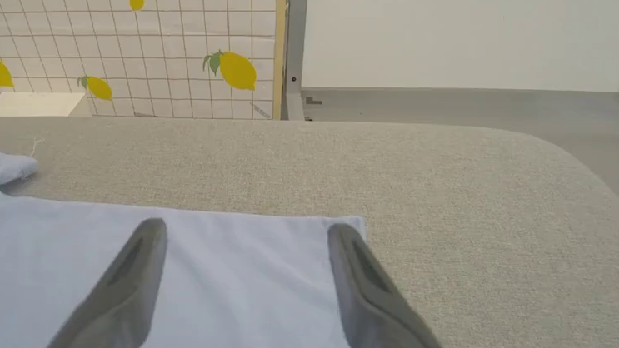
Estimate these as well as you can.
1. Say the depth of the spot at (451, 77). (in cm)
116.8cm
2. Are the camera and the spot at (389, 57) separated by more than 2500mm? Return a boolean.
False
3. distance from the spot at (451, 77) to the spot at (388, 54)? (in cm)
18.4cm
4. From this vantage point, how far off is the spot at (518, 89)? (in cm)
120.7cm
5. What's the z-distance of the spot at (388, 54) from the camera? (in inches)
43.8in
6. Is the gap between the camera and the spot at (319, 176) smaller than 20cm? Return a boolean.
False
